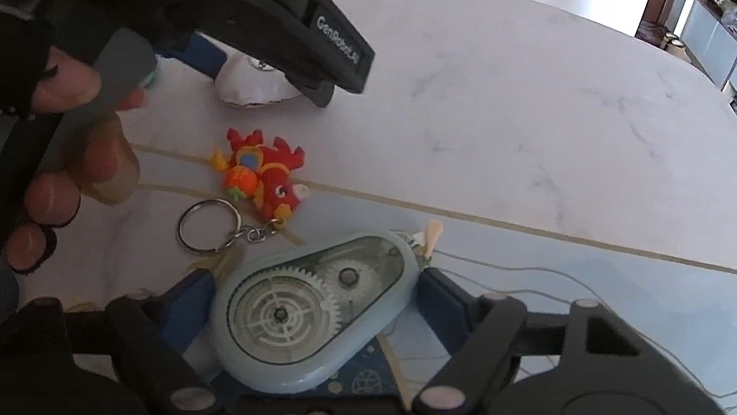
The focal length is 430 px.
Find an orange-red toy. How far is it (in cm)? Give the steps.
Location: (257, 171)
Endpoints: (232, 150), (304, 198)
Span in the image = √((304 - 232)² + (198 - 150)²) = 87 px
True span ≈ 4.0 cm
Distance = focal length × true span / span in the image = 430 × 4.0 / 87 = 19.8 cm
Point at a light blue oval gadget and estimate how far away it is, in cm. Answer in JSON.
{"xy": [294, 315], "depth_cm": 12.8}
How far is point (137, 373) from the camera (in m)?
0.062
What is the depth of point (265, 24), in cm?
11.3
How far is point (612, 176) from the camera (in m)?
0.203
